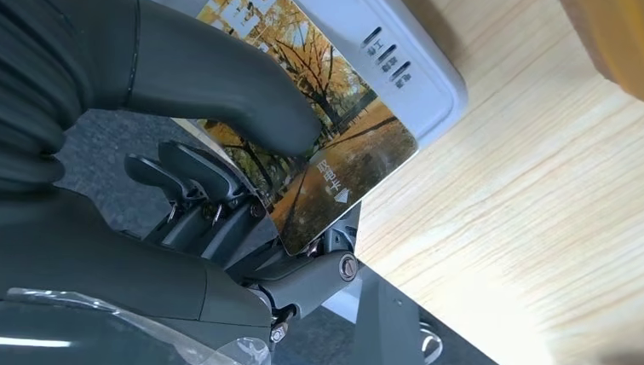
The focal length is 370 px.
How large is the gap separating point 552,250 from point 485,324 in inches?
2.85

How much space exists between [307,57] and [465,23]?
74 millimetres

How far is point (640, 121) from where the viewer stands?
0.591 feet

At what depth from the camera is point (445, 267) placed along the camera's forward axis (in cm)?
22.6

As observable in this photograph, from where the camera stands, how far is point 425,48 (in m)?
0.130

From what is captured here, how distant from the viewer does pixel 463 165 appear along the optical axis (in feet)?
0.618

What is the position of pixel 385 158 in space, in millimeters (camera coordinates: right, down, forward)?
(22, -8, 126)

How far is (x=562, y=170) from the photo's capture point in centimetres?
19.2

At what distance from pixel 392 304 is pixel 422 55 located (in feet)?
3.620

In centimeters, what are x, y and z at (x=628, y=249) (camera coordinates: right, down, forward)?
(18.4, 4.0, 22.2)

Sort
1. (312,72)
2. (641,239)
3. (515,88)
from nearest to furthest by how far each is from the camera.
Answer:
(312,72)
(515,88)
(641,239)

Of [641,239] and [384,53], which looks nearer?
[384,53]

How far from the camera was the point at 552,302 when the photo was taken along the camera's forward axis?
24.5 cm

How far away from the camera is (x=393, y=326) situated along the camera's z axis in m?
1.066

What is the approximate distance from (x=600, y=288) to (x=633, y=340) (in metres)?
0.071

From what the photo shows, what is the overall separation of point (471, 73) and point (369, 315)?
3.394ft

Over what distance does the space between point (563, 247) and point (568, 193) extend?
41mm

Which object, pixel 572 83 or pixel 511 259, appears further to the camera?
pixel 511 259

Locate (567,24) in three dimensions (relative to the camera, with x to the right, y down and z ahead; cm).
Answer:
(10.2, -6.6, 15.6)

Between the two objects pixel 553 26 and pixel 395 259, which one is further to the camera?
pixel 395 259

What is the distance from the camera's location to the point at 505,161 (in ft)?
0.618

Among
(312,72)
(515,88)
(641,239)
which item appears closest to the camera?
(312,72)

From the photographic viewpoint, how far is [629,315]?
9.97 inches
